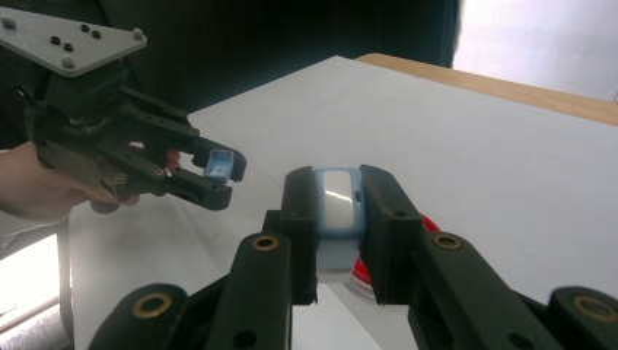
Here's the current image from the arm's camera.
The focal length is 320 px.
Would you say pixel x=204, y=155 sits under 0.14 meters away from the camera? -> Nope
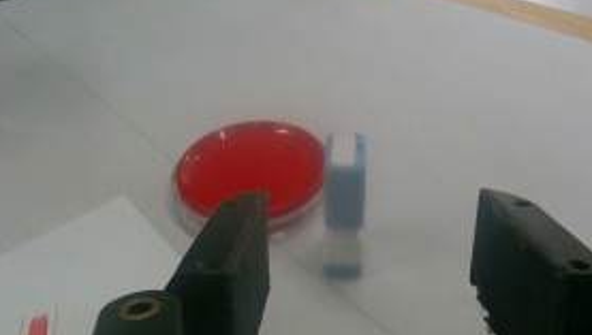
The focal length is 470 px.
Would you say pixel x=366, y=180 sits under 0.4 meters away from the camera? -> Yep
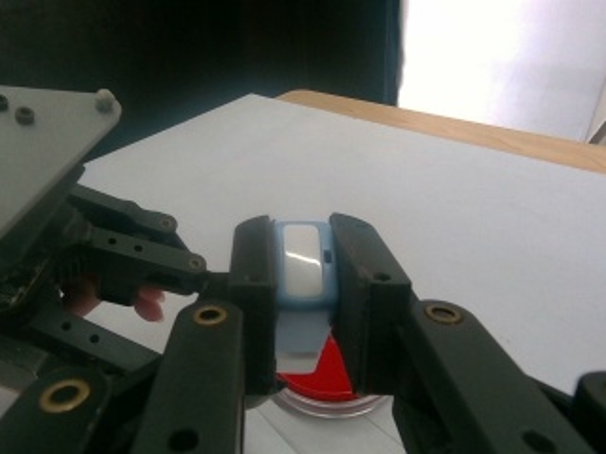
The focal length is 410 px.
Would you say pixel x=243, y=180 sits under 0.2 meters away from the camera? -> Nope
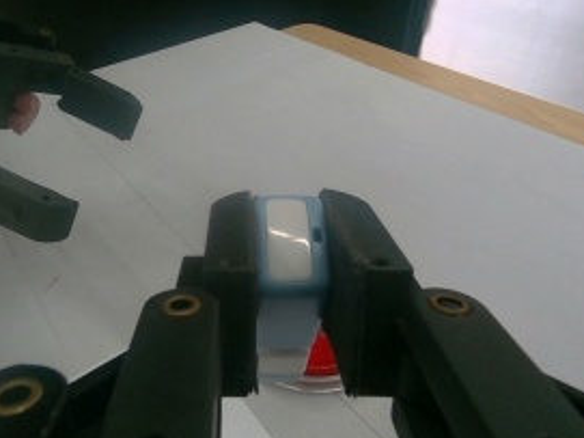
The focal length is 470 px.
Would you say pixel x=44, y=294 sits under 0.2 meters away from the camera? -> Nope
